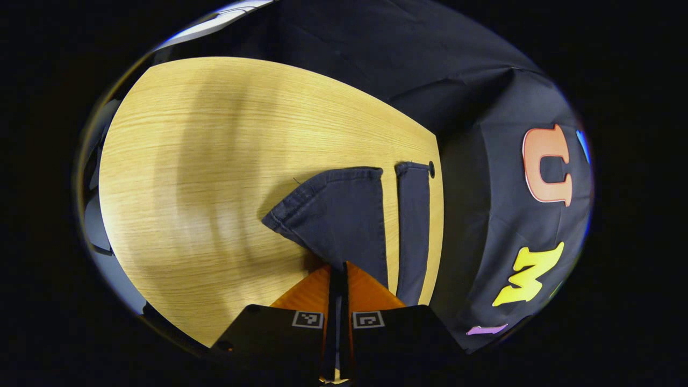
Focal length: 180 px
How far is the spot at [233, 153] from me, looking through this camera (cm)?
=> Roughly 10.7 cm from the viewpoint.
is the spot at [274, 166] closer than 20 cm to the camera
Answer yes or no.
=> Yes
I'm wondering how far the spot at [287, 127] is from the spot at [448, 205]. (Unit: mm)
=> ~604 mm
